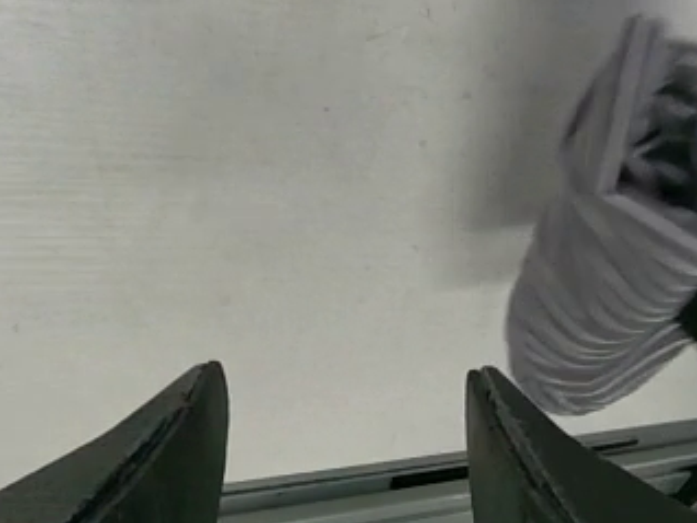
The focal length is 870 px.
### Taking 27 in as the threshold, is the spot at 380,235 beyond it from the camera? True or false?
False.

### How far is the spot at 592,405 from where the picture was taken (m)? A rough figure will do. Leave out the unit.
0.26

